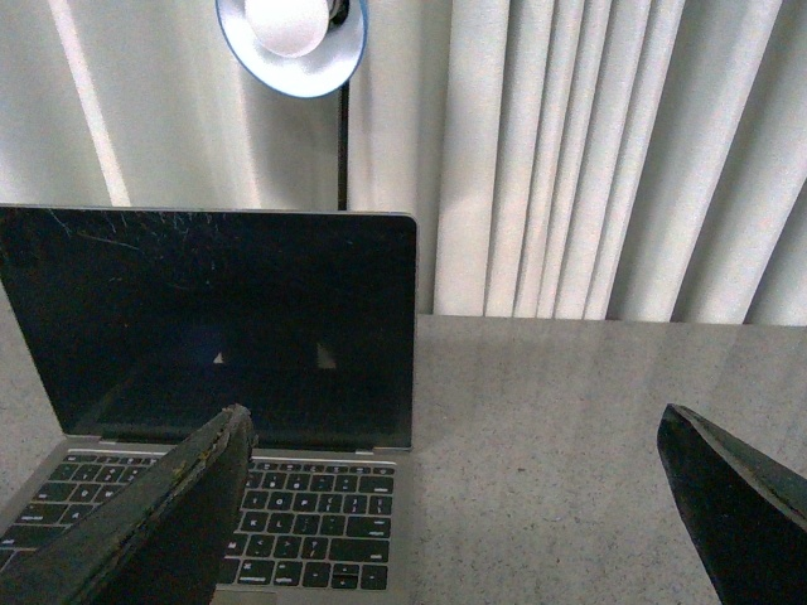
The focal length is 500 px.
up-down alignment to the keyboard at column 315, row 523, tool frame:
25.3 centimeters down
required lateral move for the keyboard at column 315, row 523:
left
the laptop at column 160, row 318 from gripper fingertips:
33.0 centimeters
Euclidean distance to the thin black pole at column 343, row 125 from fingertips:
43.4 centimeters
